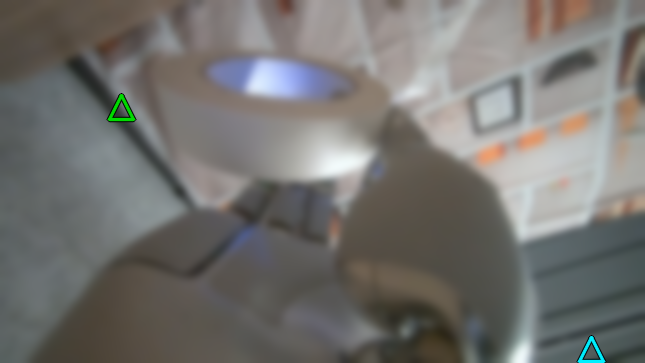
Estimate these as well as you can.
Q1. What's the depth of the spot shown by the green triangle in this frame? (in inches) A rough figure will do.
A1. That's 21 inches.

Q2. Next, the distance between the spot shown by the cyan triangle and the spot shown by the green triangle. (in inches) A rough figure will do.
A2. Approximately 75 inches.

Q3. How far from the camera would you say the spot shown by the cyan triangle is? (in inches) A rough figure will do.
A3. I'd estimate 39 inches.

